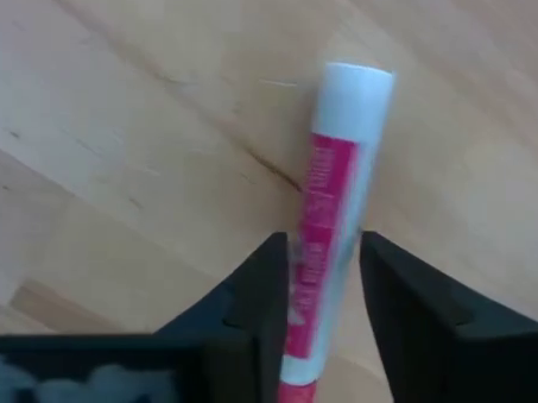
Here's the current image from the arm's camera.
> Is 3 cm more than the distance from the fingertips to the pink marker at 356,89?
no
